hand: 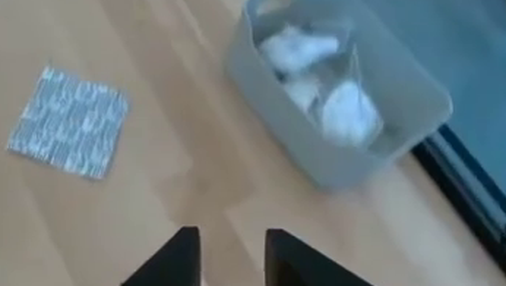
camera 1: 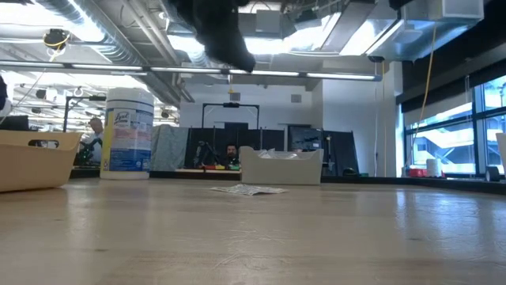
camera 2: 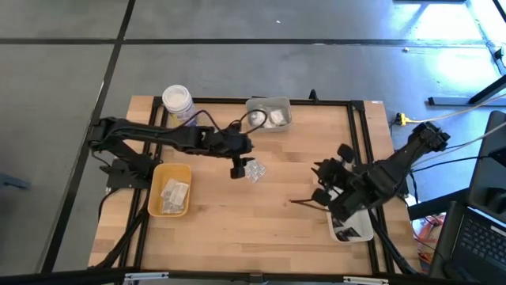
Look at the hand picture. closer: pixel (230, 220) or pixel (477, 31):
pixel (230, 220)
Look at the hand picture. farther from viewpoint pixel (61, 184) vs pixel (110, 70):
pixel (110, 70)
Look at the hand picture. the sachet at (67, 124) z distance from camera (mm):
394
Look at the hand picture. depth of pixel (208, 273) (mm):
378
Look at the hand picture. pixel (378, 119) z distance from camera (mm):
485
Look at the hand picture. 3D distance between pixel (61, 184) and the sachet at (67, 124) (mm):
58
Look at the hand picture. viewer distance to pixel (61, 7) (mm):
456
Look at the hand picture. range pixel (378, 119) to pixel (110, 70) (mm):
264
